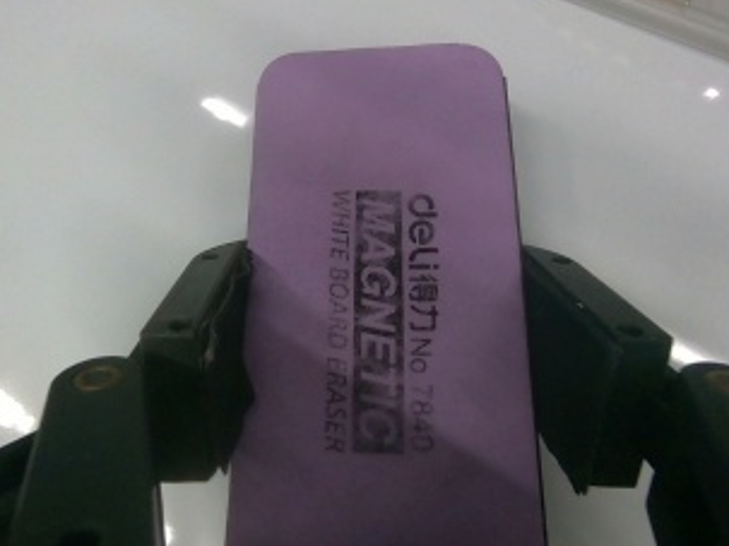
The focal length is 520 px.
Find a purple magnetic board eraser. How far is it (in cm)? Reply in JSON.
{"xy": [386, 455], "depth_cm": 7.8}
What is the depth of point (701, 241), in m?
0.120
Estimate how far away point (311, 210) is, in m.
0.090
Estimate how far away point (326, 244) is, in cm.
8.8
